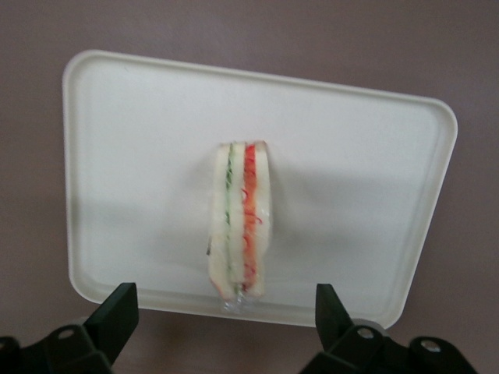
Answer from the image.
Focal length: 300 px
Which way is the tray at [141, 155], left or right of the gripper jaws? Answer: left
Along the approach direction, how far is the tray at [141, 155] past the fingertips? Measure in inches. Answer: 6.2
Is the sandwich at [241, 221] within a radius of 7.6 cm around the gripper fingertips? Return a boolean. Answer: false
